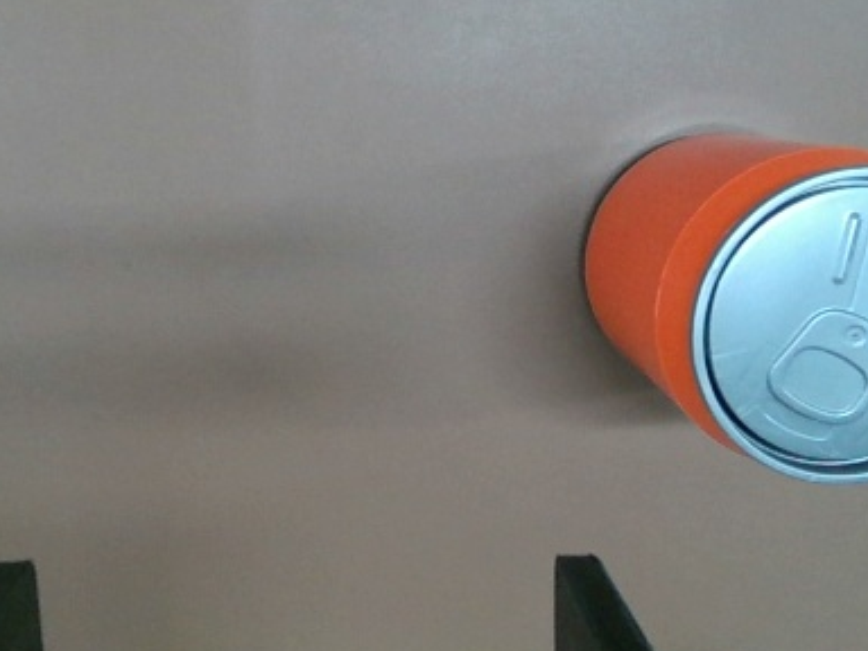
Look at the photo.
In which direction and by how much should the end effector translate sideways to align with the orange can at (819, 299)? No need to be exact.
right 25 cm
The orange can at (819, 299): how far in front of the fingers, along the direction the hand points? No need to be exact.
29 cm
